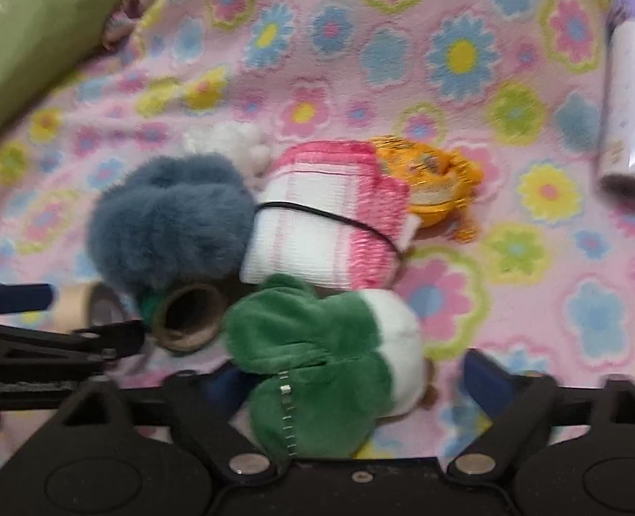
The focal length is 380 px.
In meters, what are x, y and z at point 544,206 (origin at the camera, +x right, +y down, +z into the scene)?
(0.163, -0.038, 0.244)

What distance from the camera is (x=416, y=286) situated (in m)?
0.217

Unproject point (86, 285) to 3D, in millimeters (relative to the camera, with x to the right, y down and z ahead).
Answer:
(-136, 16, 197)

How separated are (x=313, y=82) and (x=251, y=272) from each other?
23.4 centimetres

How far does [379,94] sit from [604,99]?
0.202 m

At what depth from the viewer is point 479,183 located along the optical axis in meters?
0.270

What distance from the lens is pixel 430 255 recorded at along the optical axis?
9.11 inches

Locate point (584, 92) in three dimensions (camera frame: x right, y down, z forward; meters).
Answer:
(0.214, -0.139, 0.240)

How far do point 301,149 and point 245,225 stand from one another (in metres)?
0.051

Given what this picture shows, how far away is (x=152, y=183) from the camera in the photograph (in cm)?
20.2

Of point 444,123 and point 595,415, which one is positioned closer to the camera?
point 595,415

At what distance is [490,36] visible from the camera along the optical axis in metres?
0.260

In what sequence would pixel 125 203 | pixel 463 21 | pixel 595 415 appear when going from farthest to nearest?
pixel 463 21 → pixel 125 203 → pixel 595 415

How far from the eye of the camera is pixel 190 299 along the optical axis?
208 mm

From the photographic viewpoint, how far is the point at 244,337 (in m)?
0.124

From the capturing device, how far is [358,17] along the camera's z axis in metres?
0.302

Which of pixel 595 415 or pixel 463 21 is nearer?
pixel 595 415

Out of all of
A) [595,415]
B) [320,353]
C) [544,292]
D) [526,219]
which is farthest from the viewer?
[526,219]

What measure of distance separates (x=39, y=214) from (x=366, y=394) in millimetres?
377

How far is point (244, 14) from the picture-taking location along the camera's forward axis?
0.347 m

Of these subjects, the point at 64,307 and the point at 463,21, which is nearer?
the point at 64,307

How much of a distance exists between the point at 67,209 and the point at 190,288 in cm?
23.3

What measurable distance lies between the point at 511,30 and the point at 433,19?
68 millimetres
